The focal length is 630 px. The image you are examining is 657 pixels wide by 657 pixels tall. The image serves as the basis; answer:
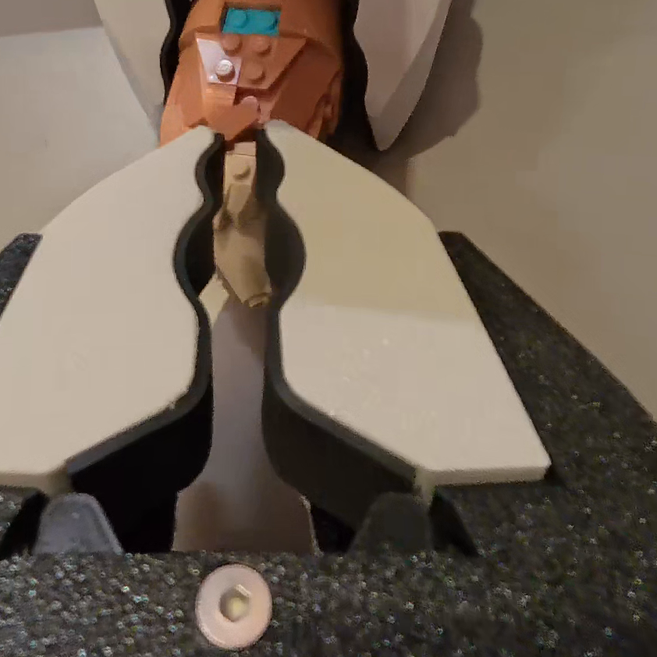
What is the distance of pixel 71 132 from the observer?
7.69 inches

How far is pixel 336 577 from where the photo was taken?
0.059 meters

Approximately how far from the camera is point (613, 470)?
0.241ft

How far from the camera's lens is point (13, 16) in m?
0.207

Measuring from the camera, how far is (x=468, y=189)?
0.192 meters

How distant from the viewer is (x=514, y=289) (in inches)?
3.57

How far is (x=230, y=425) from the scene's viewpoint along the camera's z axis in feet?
0.572
